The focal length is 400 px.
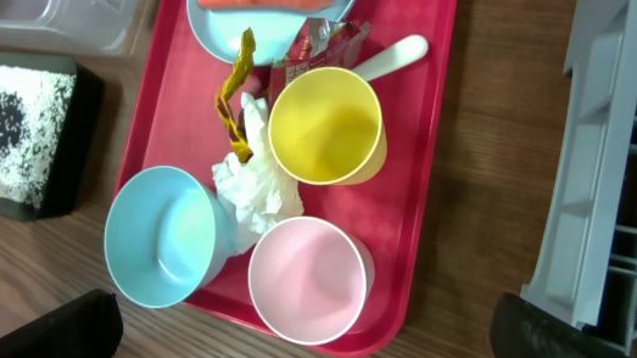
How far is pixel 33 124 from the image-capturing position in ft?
1.541

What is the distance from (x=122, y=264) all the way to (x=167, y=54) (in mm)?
221

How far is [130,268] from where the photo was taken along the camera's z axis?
35.3cm

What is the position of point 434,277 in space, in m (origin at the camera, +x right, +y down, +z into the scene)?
(0.085, 0.073, 0.299)

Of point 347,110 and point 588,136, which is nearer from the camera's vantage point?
point 588,136

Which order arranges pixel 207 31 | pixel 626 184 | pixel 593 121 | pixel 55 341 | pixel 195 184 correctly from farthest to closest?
pixel 207 31 → pixel 195 184 → pixel 626 184 → pixel 593 121 → pixel 55 341

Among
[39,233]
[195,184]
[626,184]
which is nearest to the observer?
[626,184]

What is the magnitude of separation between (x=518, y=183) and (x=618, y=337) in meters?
0.108

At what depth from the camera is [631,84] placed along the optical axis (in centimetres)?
18.6

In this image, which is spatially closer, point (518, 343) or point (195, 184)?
point (518, 343)

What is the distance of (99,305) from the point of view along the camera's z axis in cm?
8.5

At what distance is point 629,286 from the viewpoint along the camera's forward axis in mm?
244

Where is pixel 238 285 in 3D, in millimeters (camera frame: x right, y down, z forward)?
(-71, 94, 349)

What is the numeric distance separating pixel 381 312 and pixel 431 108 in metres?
0.161

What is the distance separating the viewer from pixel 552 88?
290mm

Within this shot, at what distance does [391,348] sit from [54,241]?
1.258 feet

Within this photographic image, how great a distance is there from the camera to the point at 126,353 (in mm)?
384

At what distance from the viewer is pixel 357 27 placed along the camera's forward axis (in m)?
0.298

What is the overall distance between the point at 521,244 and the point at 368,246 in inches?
4.27

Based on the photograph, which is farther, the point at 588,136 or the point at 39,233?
the point at 39,233

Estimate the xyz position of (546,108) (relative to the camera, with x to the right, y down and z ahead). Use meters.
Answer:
(0.164, -0.051, 0.289)

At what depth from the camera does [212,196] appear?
321mm

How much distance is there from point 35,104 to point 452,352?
1.747 feet
